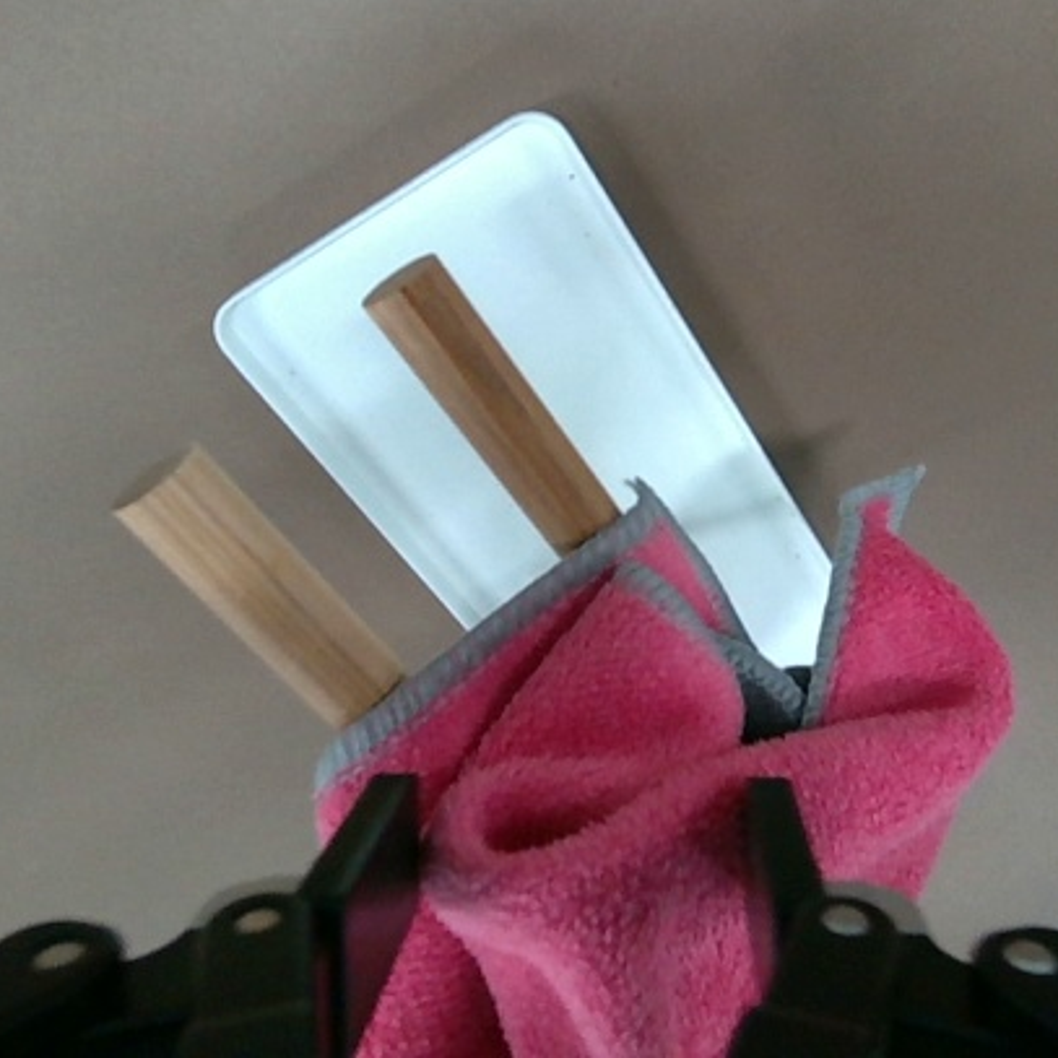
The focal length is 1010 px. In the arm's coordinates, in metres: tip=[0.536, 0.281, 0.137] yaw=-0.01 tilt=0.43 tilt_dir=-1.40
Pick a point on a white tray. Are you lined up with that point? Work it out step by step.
White tray: at (557, 305)
Where the gripper would land: (581, 826)
Error right in the image ≈ 0.000 m
Error up in the image ≈ 0.036 m
Image right, in the arm's axes = (cos(yaw), sin(yaw)) = (cos(-0.01), sin(-0.01)) = (1.000, -0.010)
Image up, in the arm's axes = (-sin(yaw), cos(yaw)) = (0.010, 1.000)
Move = error right * image right + error up * image up = 0.000 * (1.000, -0.010) + 0.036 * (0.010, 1.000) = (0.000, 0.036) m
Goal = tip + move = (0.536, 0.281) + (0.000, 0.036) = (0.536, 0.317) m
Length of the move = sqrt(0.000^2 + 0.036^2) = 0.036 m
Lined up (within 0.02 m)? 0.036 >= 0.02, so no
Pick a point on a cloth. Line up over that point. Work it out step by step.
Cloth: at (666, 801)
Where the gripper would land: (581, 826)
Error right in the image ≈ 0.014 m
Error up in the image ≈ 0.007 m
Image right, in the arm's axes = (cos(yaw), sin(yaw)) = (cos(-0.01), sin(-0.01)) = (1.000, -0.010)
Image up, in the arm's axes = (-sin(yaw), cos(yaw)) = (0.010, 1.000)
Move = error right * image right + error up * image up = 0.014 * (1.000, -0.010) + 0.007 * (0.010, 1.000) = (0.014, 0.007) m
Goal = tip + move = (0.536, 0.281) + (0.014, 0.007) = (0.550, 0.288) m
Length of the move = sqrt(0.014^2 + 0.007^2) = 0.016 m
Lined up before moving (within 0.02 m)? 0.016 < 0.02, so yes
